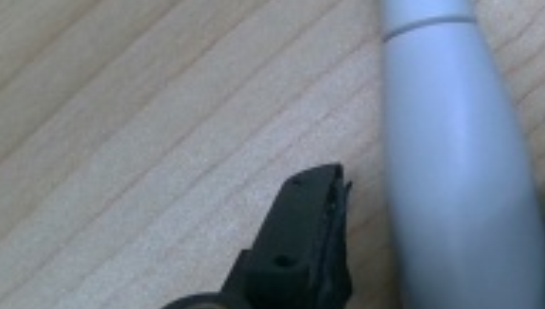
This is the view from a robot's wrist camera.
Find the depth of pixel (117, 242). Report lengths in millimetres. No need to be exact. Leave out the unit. 120
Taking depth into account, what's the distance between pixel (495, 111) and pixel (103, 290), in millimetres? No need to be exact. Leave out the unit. 78
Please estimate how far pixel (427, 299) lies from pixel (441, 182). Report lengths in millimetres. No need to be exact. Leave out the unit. 16
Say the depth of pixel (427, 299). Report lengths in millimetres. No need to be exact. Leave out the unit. 82
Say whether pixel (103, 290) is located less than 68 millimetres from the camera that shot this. No
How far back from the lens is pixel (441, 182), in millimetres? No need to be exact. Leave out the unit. 81
